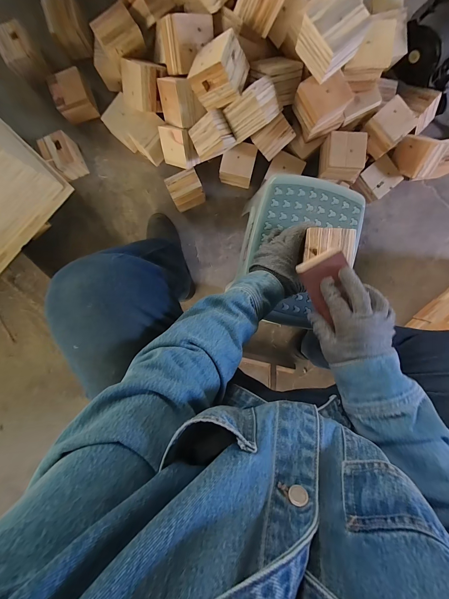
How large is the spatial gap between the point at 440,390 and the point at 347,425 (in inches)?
6.32

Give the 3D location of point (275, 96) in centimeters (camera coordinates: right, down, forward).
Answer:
(12.2, -48.2, 59.6)

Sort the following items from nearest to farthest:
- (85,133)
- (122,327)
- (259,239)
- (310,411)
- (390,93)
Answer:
(310,411) → (122,327) → (259,239) → (390,93) → (85,133)

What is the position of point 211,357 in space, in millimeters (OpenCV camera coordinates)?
(-17, 76, 328)

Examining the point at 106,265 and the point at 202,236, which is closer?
the point at 106,265

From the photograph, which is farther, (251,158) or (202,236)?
(202,236)

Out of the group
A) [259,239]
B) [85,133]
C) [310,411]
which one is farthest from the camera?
[85,133]

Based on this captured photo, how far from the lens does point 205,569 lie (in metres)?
0.153

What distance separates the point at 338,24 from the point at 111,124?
25.29 inches

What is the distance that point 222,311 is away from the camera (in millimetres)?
395

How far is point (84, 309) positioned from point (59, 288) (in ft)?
0.144

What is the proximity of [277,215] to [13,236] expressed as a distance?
2.485 ft

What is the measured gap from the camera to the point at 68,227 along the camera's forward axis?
861 millimetres

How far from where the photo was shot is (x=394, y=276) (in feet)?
2.761

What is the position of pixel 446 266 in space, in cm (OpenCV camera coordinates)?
(75.5, -11.2, 85.4)

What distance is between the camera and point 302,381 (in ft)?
2.817

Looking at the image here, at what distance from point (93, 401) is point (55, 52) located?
3.935 ft

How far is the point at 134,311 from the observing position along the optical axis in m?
0.337

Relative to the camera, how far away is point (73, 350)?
1.058 feet

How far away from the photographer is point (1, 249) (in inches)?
29.04

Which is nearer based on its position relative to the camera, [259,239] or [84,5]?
[259,239]

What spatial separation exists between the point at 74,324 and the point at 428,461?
46.5 centimetres

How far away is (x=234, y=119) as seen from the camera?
0.607 m
